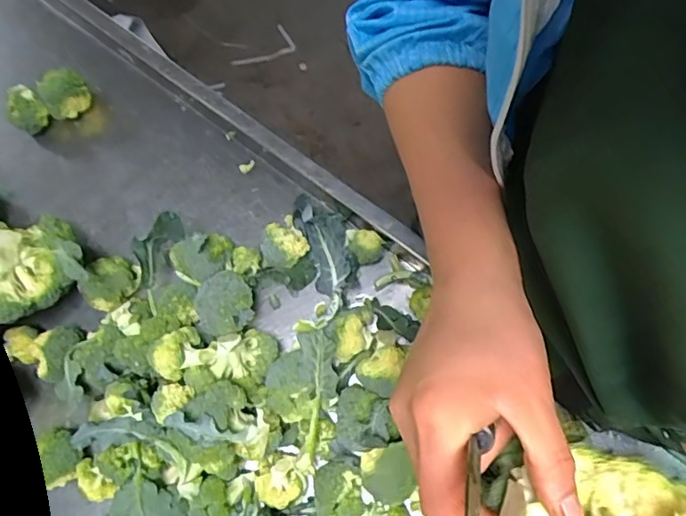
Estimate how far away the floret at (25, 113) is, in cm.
67.1
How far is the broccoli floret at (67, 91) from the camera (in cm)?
67.1
